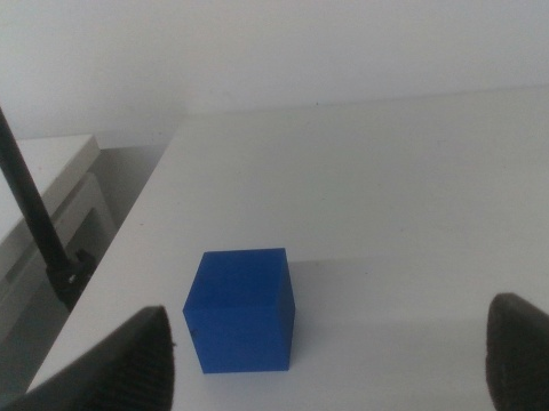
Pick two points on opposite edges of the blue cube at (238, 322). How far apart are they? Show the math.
Physical span ~ 6.4 cm
Endpoints: (236, 251), (241, 371)
Span in the image = sqrt((241 - 236)**2 + (371 - 251)**2) = 120 px
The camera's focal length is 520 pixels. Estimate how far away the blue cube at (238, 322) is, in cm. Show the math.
Distance = focal length * physical span / span in the image = 520 * 6.4 / 120 = 27.7 cm
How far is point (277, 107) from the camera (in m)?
0.610
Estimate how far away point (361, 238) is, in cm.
37.9
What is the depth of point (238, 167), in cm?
49.4
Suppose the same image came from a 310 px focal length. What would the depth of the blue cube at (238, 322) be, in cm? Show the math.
Distance = focal length * physical span / span in the image = 310 * 6.4 / 120 = 16.5 cm
